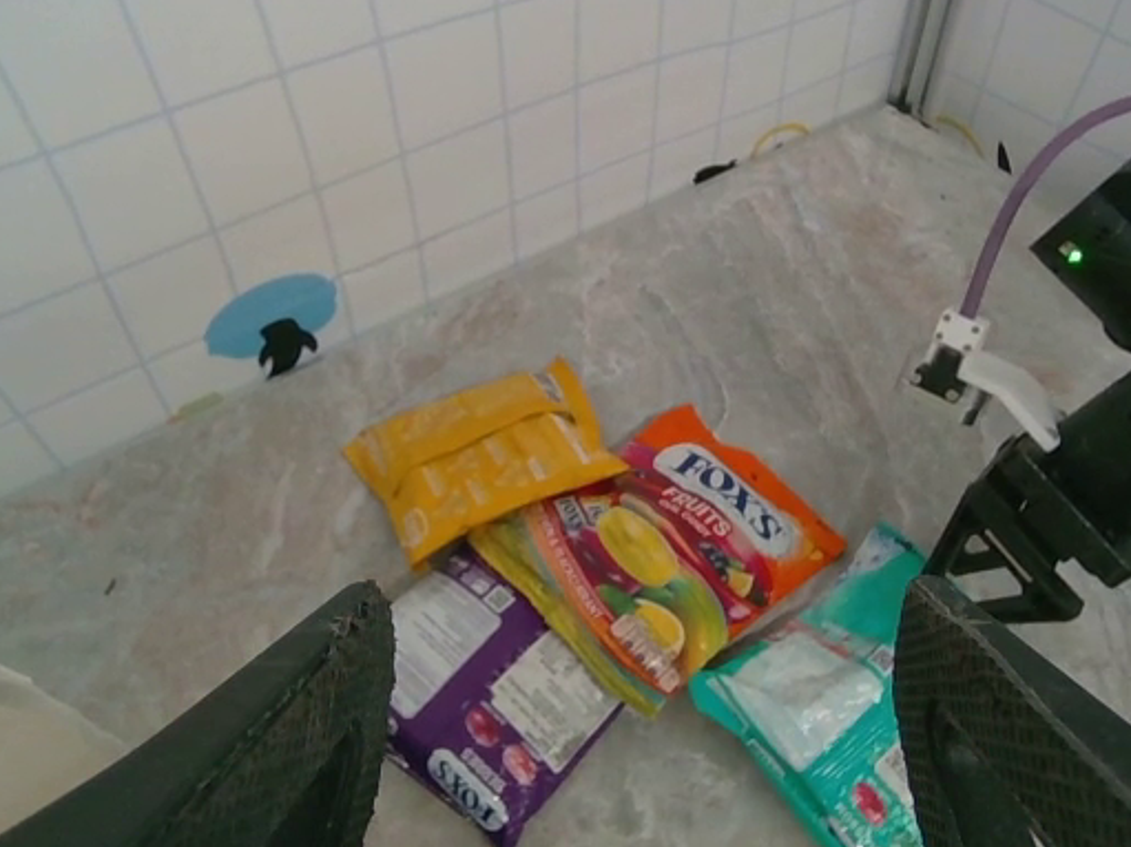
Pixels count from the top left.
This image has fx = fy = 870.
Considering only the image's vertical axis, the way the teal packet at (804, 697) lies from the orange packet at (651, 565) is down.
For it to be horizontally centred in the picture, the teal packet at (804, 697) would have to travel to the left.
